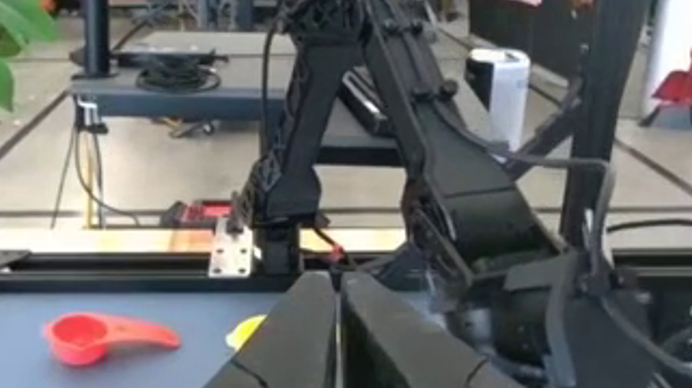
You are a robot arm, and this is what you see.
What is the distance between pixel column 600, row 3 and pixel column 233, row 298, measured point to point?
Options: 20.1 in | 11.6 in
20.1 in
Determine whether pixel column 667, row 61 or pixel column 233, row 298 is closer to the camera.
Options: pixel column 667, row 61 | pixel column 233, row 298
pixel column 233, row 298
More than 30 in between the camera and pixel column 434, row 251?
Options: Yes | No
No
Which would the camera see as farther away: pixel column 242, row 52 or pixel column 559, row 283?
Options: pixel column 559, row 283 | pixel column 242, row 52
pixel column 242, row 52
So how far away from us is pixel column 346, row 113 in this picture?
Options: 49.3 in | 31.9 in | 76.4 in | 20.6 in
49.3 in
